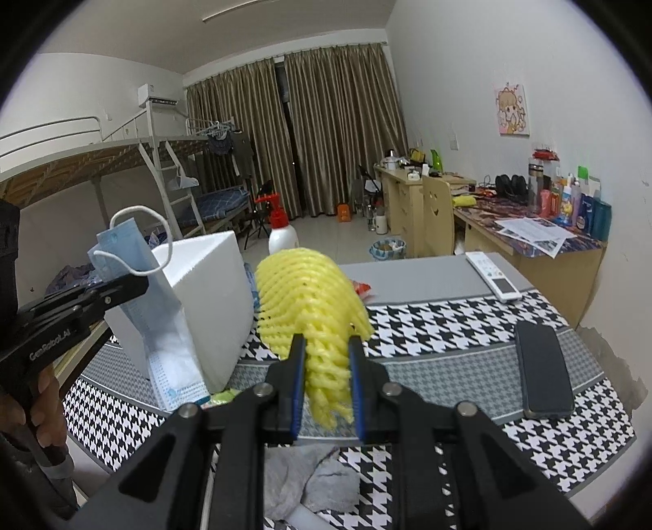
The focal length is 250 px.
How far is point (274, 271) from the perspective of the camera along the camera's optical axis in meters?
0.146

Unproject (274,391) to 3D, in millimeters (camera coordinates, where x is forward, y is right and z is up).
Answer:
(77, -18, -39)

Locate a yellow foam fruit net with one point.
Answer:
(310,294)

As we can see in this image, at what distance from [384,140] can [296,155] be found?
4.484ft

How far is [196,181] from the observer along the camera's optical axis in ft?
5.819

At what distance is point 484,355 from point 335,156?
367.7cm

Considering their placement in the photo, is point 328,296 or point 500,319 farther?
point 500,319

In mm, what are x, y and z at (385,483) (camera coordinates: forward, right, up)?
(165, 54, -187)

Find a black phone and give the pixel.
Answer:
(546, 367)

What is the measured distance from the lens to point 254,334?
1.285 feet

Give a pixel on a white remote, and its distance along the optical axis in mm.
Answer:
(493, 275), 401 mm

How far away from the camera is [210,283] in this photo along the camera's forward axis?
0.282 meters

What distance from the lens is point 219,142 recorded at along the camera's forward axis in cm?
247.4

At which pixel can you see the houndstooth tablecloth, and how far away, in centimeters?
(448, 326), 33.8 centimeters

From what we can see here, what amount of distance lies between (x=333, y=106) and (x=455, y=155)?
7.110 ft

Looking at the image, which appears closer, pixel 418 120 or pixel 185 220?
pixel 418 120

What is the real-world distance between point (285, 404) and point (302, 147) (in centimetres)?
384.7

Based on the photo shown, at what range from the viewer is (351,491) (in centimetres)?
14.3

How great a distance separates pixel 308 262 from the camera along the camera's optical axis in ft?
0.454

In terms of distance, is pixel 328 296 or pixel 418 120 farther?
pixel 418 120

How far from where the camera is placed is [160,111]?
240.8 cm

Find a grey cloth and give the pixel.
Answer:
(310, 481)
